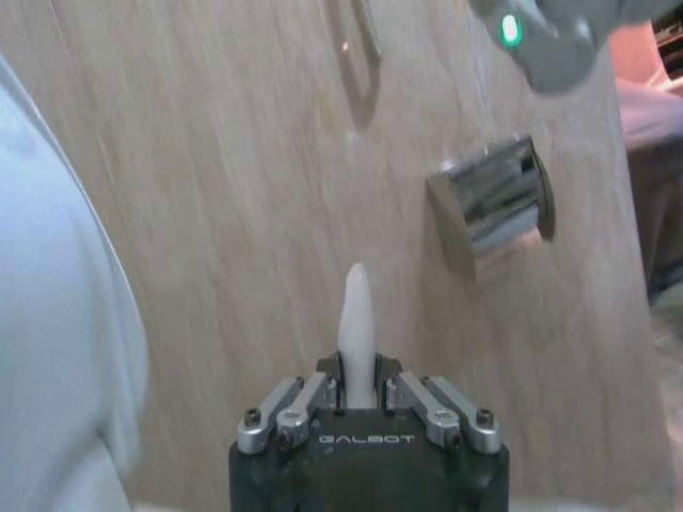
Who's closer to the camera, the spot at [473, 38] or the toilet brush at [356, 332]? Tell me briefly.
The toilet brush at [356, 332] is closest.
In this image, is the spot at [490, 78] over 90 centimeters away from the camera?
No.
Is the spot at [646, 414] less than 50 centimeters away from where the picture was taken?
No.
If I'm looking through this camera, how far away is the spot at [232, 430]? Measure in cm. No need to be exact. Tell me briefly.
58 centimeters from the camera.
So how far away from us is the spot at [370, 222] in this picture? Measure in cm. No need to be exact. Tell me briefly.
About 58 centimeters.
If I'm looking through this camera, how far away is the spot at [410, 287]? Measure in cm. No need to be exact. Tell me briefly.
Roughly 60 centimeters from the viewpoint.
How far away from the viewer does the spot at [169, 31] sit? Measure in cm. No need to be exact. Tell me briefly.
Its depth is about 52 centimeters.
